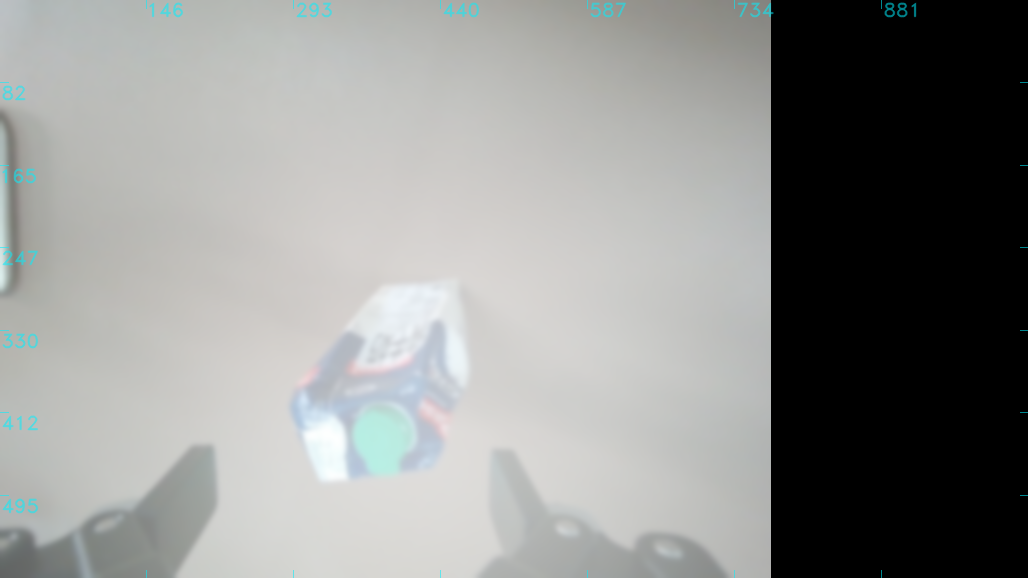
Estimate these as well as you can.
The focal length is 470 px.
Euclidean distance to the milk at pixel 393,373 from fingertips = 4.1 inches
